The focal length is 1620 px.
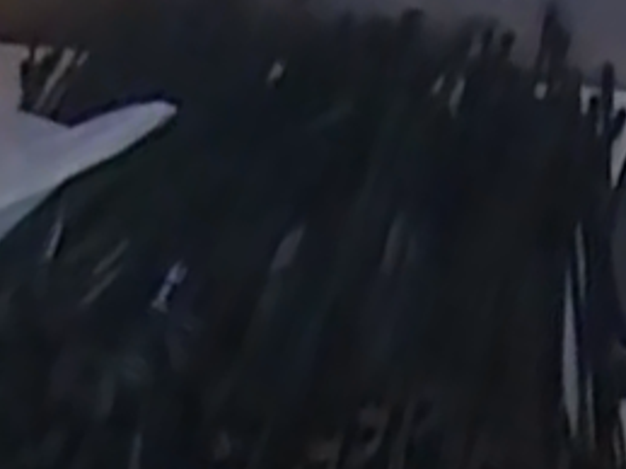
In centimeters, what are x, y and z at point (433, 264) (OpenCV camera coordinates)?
(3.6, 0.9, 48.8)

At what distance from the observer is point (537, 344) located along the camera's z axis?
1.540 ft

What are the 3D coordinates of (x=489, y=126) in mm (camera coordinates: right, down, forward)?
(60, -36, 546)

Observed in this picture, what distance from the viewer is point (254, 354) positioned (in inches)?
17.53

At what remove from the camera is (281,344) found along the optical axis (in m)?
0.452

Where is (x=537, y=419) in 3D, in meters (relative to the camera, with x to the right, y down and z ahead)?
(0.061, 0.051, 0.441)

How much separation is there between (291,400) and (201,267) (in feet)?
0.148

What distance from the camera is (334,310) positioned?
0.468m

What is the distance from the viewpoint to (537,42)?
0.568 m

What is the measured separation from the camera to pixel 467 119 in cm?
54.3

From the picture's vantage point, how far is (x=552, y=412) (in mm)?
448

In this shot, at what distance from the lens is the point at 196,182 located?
0.468 metres

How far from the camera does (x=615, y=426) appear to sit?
0.453 m
